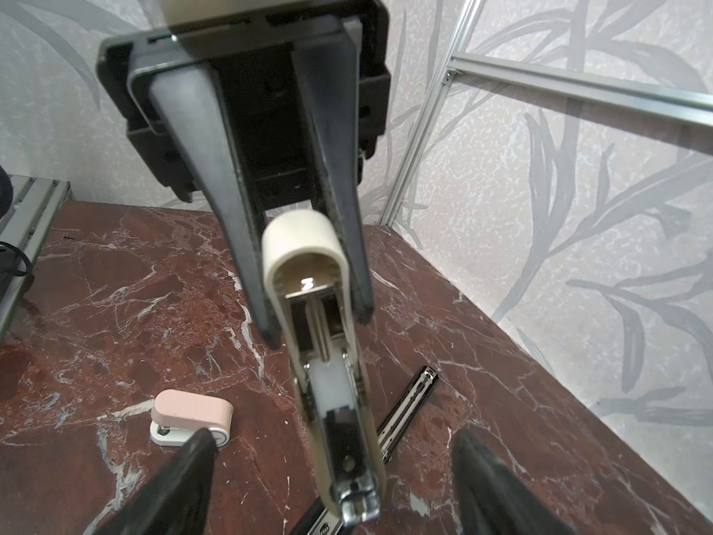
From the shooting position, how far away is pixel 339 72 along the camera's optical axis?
3.60 inches

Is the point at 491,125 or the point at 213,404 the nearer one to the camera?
the point at 213,404

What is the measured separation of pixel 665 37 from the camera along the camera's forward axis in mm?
471

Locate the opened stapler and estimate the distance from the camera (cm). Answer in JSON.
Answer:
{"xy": [306, 250], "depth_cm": 7.1}

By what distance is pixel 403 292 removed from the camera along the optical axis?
0.59m

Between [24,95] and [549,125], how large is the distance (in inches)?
34.47

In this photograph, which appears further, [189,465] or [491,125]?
[491,125]

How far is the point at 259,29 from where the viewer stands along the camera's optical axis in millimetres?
95

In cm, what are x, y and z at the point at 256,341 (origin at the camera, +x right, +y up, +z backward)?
(-12.6, -8.7, -36.7)

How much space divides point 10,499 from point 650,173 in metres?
0.78

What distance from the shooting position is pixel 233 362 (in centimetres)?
33.2

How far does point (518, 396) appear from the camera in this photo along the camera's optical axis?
465 millimetres

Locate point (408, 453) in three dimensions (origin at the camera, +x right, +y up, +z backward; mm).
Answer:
(54, -185, -324)

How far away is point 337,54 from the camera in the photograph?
0.09 m

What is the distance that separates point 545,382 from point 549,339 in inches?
3.78

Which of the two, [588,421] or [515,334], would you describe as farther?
[515,334]

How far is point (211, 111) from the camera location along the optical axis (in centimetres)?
8.3

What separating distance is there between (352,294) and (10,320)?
0.40 meters
